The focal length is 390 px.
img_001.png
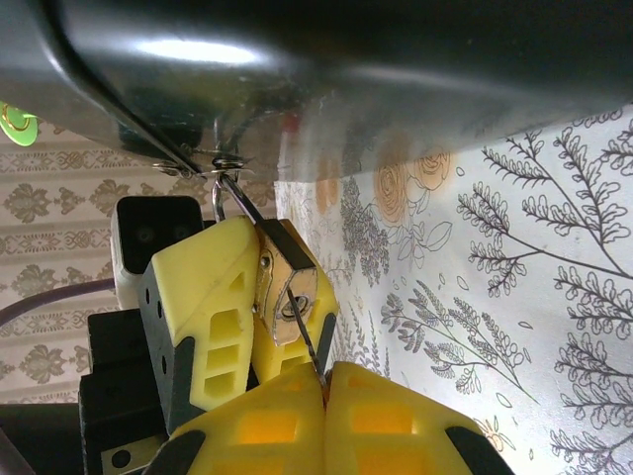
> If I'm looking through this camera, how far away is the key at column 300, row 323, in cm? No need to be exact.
Roughly 12 cm.
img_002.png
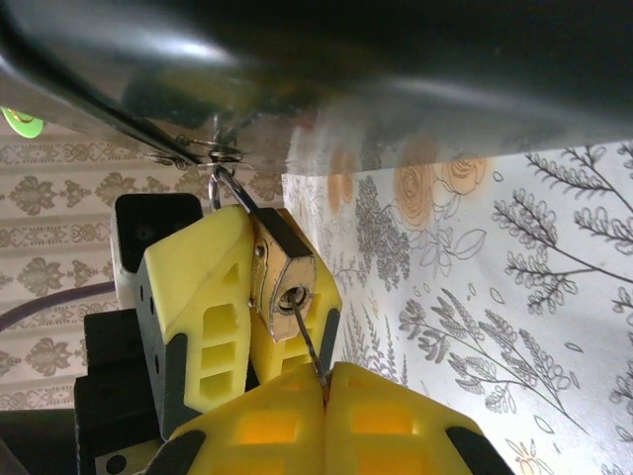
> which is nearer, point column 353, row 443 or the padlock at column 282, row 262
Point column 353, row 443.
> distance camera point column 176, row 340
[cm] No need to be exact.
Roughly 11 cm.
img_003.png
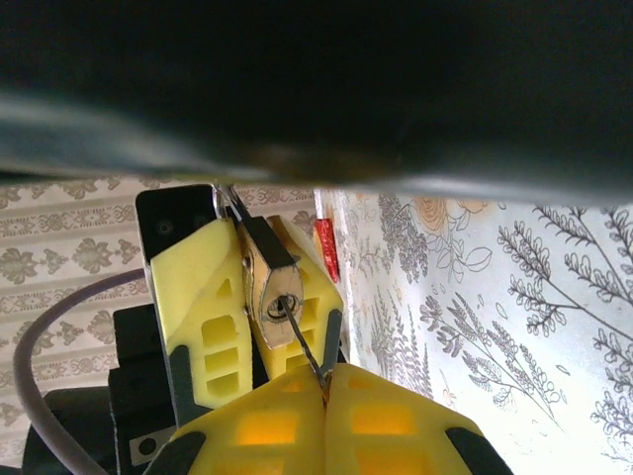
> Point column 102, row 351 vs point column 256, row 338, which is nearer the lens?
Point column 256, row 338.
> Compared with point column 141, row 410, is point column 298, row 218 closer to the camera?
No.
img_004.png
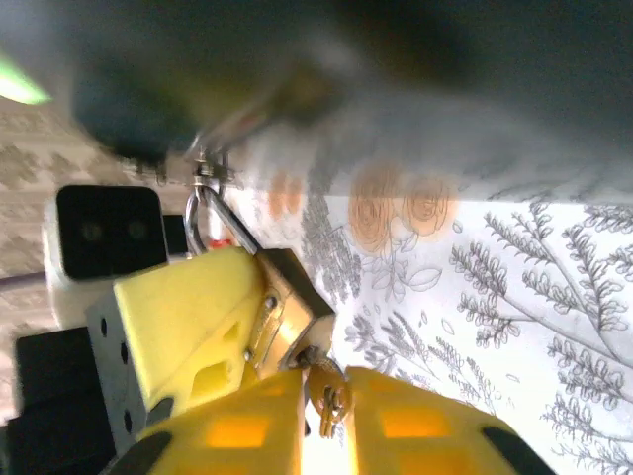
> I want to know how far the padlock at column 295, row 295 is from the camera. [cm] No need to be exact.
Roughly 9 cm.
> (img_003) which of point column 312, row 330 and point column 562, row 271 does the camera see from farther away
Point column 312, row 330.
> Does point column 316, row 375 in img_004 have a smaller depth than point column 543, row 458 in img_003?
Yes.
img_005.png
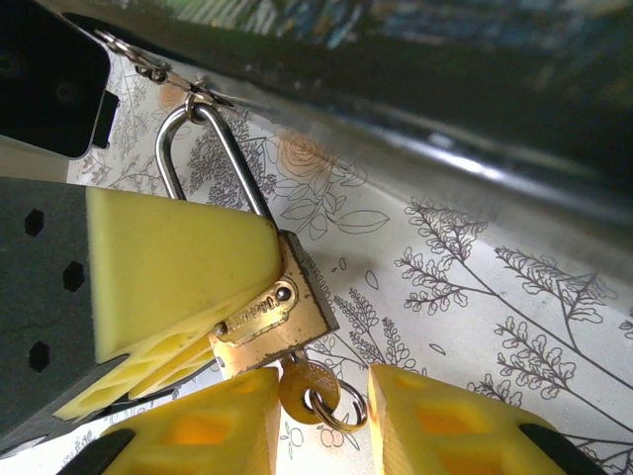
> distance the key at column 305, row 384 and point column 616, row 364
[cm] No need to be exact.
Roughly 7 cm.
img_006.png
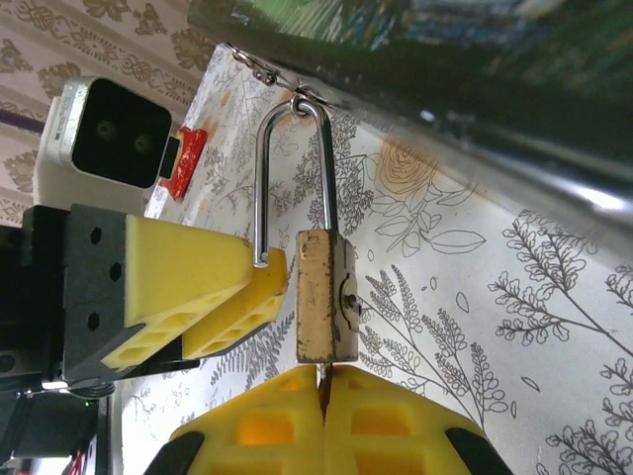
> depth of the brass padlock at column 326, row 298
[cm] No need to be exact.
Roughly 8 cm.
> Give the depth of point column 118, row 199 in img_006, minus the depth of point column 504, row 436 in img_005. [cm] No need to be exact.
12 cm.
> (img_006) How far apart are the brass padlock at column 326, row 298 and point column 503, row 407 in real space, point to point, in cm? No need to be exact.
Roughly 6 cm.
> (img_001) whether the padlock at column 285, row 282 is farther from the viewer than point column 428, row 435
Yes.
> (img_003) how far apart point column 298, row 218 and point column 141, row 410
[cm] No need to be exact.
Roughly 62 cm.
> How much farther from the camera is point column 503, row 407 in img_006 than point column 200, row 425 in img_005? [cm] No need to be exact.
3 cm.
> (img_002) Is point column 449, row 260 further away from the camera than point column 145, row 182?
No.
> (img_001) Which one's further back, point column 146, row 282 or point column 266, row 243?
Point column 146, row 282.
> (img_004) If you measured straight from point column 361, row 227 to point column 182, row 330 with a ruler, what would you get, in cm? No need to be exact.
Roughly 12 cm.
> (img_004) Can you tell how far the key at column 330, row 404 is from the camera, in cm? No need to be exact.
Roughly 9 cm.
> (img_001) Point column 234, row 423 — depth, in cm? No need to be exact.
Roughly 7 cm.
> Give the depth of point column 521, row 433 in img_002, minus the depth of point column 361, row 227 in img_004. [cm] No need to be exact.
-8 cm.
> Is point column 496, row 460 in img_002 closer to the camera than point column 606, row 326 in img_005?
Yes.
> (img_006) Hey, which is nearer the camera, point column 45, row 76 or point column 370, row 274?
Point column 370, row 274.
